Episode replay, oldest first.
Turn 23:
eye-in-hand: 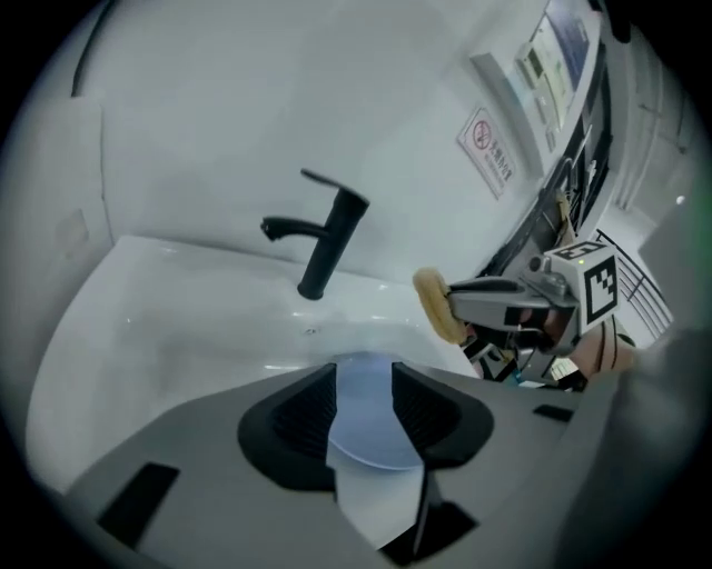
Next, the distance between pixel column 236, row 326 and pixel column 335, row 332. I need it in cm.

About 15.8 cm

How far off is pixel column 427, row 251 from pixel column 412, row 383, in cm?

About 39.7 cm

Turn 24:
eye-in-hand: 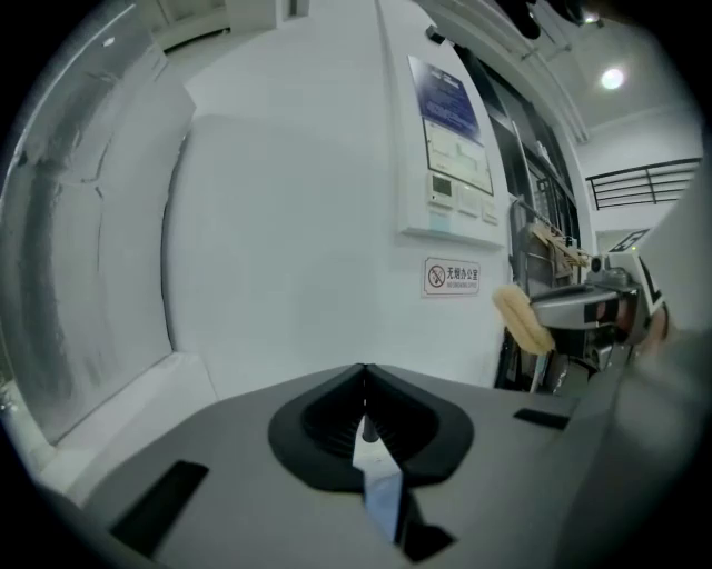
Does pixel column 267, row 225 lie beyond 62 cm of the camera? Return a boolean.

False

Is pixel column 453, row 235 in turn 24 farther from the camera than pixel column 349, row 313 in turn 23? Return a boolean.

True

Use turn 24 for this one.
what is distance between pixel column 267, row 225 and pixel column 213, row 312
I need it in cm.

About 24.8 cm

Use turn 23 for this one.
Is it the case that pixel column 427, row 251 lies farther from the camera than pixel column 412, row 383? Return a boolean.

True

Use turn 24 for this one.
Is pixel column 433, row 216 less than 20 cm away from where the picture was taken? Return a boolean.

False

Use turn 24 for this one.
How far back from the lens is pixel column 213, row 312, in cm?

About 32.5 cm

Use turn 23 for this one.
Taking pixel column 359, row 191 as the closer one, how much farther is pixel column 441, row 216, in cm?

About 8.6 cm

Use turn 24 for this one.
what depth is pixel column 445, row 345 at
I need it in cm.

About 49.5 cm

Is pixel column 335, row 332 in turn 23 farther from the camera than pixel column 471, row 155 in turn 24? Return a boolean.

False

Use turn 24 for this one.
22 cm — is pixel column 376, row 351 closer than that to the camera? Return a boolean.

False

